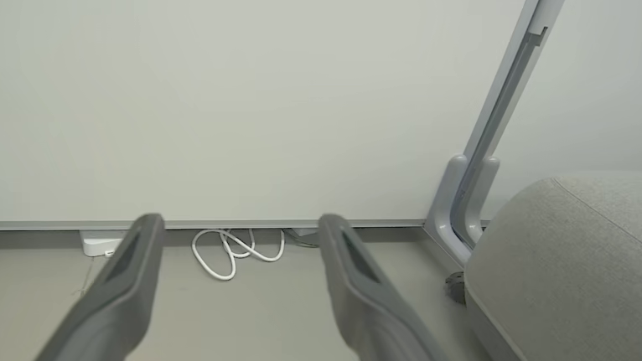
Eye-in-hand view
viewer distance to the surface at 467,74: 80.7cm
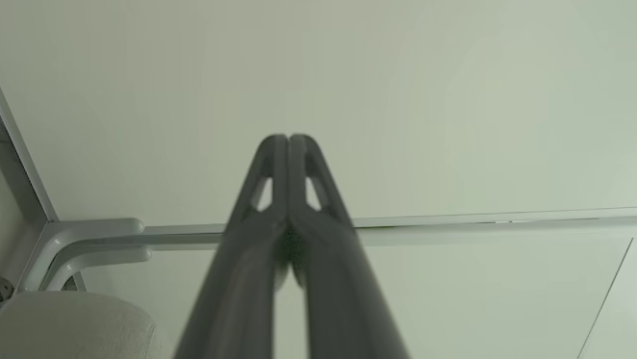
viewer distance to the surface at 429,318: 111.1cm
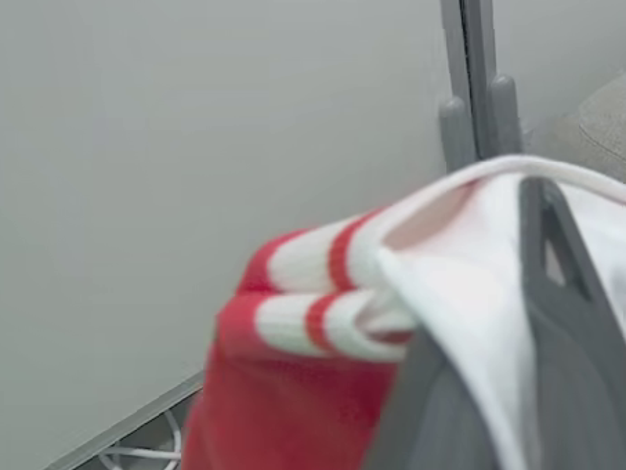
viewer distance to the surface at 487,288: 7.8cm
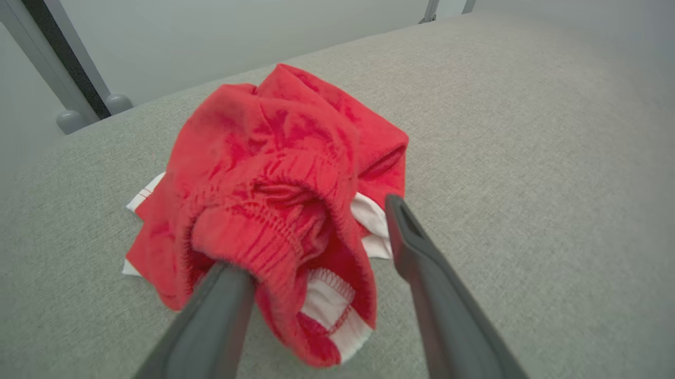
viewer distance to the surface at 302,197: 9.3cm
